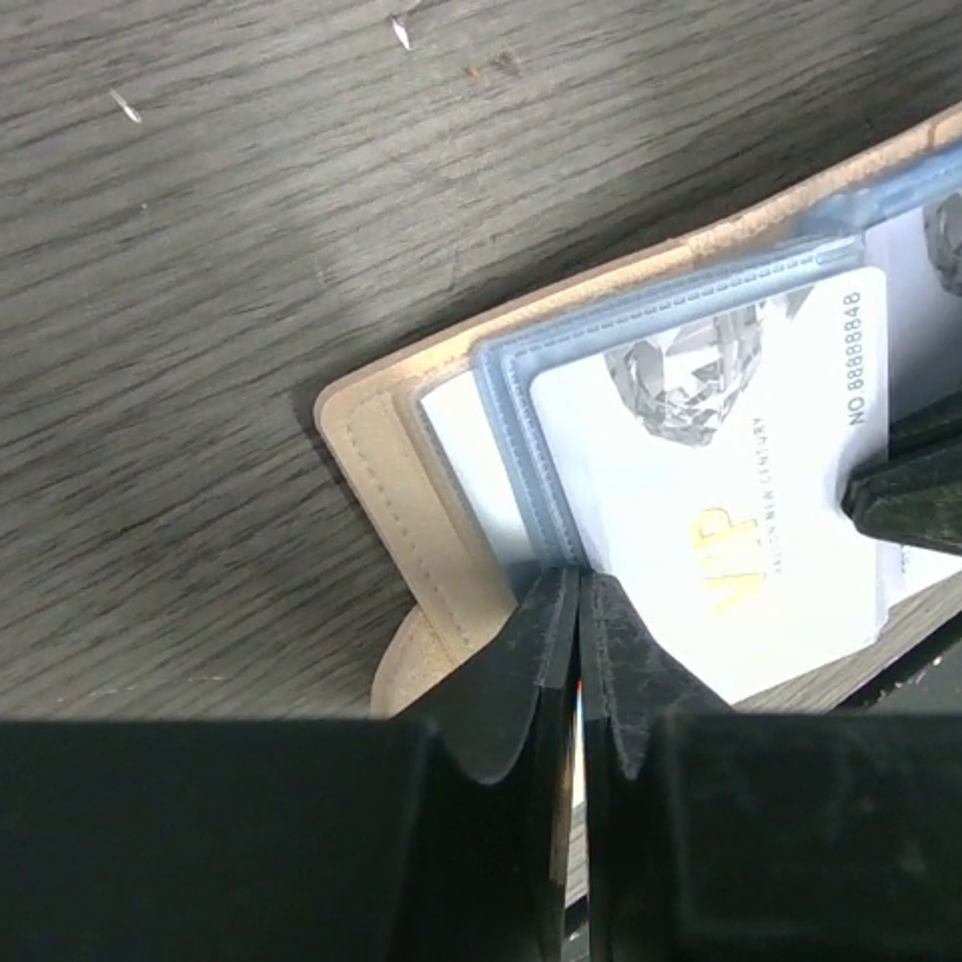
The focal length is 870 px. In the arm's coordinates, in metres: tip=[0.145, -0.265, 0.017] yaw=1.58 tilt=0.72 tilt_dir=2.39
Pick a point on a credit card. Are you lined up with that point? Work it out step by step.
Credit card: at (722, 504)
Going straight down, the gripper lands at: (551, 574)
Offset right in the picture ≈ 0.024 m
Offset up in the picture ≈ 0.016 m
Picture right, in the arm's axes = (cos(yaw), sin(yaw)) = (cos(1.58), sin(1.58)) = (-0.009, 1.000)
Picture up, in the arm's axes = (-sin(yaw), cos(yaw)) = (-1.000, -0.009)
Move = offset right × picture right + offset up × picture up = 0.024 × (-0.009, 1.000) + 0.016 × (-1.000, -0.009) = (-0.016, 0.024) m
Target = tip + move = (0.145, -0.265) + (-0.016, 0.024) = (0.129, -0.241) m
Distance to move = √((-0.016)² + 0.024²) = 0.029 m
Lined up (within 0.02 m)? 0.029 ≥ 0.02, so no
